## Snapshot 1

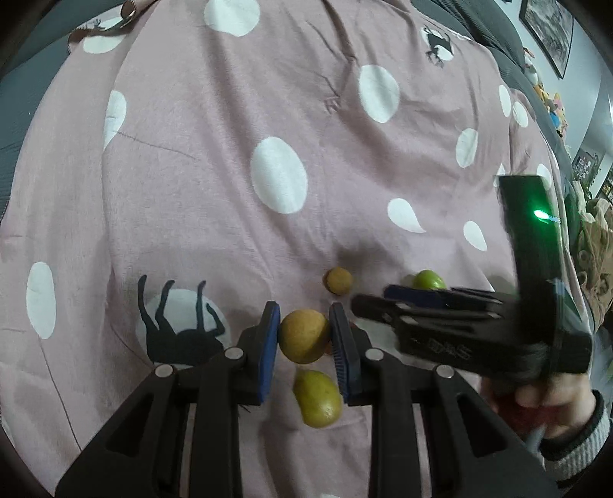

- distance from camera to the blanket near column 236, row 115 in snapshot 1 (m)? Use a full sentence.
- By my estimate, the blanket near column 236, row 115 in snapshot 1 is 0.180m from the camera.
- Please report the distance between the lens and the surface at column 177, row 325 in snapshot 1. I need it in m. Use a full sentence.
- Looking through the camera, the surface at column 177, row 325 in snapshot 1 is about 0.133m away.
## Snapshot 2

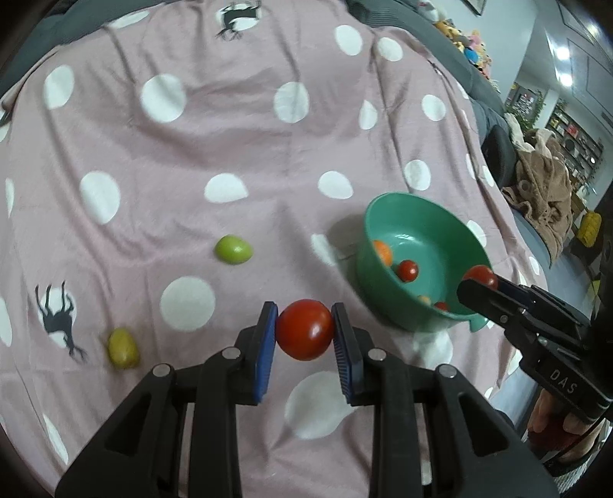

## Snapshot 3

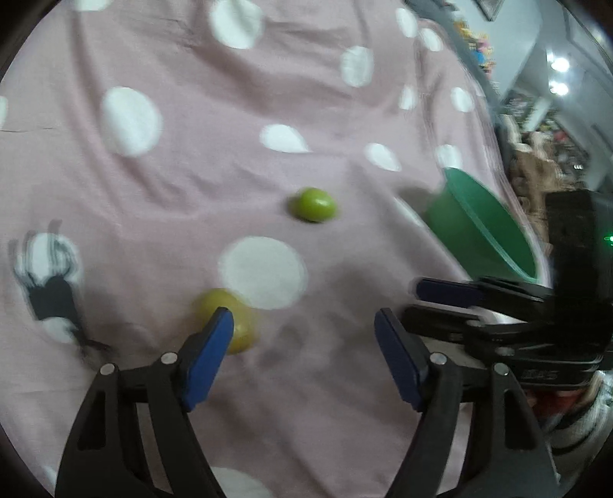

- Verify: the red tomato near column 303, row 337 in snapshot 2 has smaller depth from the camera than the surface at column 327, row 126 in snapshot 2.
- Yes.
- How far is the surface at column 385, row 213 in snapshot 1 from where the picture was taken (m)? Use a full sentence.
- The range from the camera to the surface at column 385, row 213 in snapshot 1 is 0.294m.
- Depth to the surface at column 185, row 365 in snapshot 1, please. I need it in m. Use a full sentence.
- The surface at column 185, row 365 in snapshot 1 is at a depth of 0.122m.
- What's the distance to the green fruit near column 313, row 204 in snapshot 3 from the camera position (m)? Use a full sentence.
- From where the picture was taken, the green fruit near column 313, row 204 in snapshot 3 is about 0.225m away.
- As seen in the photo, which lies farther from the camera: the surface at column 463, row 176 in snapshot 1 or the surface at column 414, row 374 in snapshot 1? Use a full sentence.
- Checking the surface at column 463, row 176 in snapshot 1 against the surface at column 414, row 374 in snapshot 1, the farther from the camera turns out to be the surface at column 463, row 176 in snapshot 1.
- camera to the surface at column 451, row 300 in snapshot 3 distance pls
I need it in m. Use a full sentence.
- From where the picture was taken, the surface at column 451, row 300 in snapshot 3 is about 0.160m away.
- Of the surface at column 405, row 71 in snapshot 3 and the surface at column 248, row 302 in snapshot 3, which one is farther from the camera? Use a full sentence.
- Looking at the surface at column 248, row 302 in snapshot 3 and the surface at column 405, row 71 in snapshot 3, the one further back is the surface at column 405, row 71 in snapshot 3.
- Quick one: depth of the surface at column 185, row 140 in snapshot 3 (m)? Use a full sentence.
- The surface at column 185, row 140 in snapshot 3 has a depth from the camera of 0.179m.
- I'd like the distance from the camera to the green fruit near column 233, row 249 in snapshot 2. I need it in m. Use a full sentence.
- Seen from the camera, the green fruit near column 233, row 249 in snapshot 2 lies at a depth of 0.268m.
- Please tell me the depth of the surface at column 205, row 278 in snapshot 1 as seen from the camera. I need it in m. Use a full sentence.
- The surface at column 205, row 278 in snapshot 1 appears at a camera distance of 0.157m.
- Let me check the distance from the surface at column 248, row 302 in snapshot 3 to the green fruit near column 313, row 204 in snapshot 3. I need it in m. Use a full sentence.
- The direct distance between the surface at column 248, row 302 in snapshot 3 and the green fruit near column 313, row 204 in snapshot 3 works out to 0.113m.
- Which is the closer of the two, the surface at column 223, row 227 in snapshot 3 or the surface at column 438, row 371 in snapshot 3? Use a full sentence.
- When the surface at column 223, row 227 in snapshot 3 and the surface at column 438, row 371 in snapshot 3 are compared by distance to the camera, the closer is the surface at column 438, row 371 in snapshot 3.
